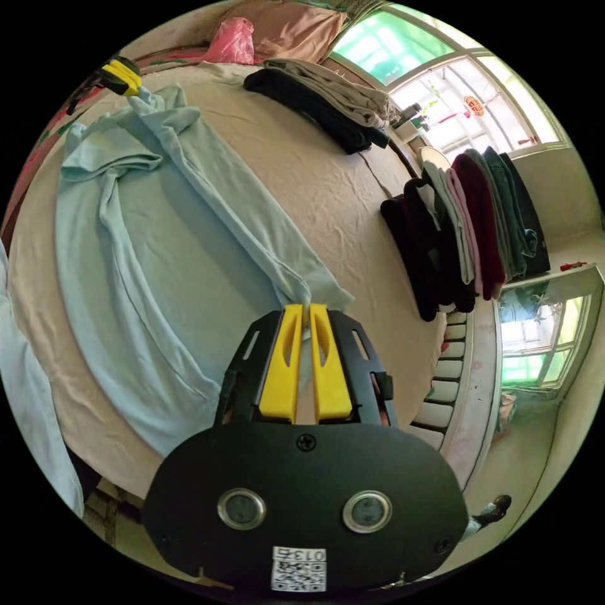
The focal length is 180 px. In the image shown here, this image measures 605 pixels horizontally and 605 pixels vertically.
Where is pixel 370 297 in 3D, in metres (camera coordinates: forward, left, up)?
(0.315, -0.130, 0.017)

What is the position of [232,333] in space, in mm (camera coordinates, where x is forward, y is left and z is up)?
(183, 74, -29)

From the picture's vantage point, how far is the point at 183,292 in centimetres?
16.1

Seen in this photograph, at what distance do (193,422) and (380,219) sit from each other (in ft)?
1.694

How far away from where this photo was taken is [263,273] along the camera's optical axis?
8.30 inches

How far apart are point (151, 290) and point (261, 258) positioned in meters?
0.125

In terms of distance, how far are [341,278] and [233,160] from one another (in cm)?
24.6

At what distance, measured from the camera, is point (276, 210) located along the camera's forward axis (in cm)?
20.9

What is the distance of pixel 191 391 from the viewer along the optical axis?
146mm

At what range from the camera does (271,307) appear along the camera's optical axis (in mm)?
211

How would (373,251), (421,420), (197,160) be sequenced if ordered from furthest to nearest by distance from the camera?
1. (421,420)
2. (373,251)
3. (197,160)

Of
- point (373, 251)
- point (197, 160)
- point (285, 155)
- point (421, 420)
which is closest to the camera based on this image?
point (197, 160)

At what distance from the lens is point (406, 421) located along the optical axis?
369mm

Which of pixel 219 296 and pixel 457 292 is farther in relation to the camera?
pixel 457 292

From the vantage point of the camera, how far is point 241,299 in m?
0.193

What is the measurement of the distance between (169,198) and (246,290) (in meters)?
0.154

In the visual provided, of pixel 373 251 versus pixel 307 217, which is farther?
pixel 373 251

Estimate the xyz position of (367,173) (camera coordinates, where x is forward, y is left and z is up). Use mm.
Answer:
(399, -189, 377)

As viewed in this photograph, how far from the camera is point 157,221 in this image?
148mm

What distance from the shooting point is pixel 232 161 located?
18.8cm

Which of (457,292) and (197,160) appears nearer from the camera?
(197,160)

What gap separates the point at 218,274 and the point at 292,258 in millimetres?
90

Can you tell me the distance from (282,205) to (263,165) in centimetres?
8.5
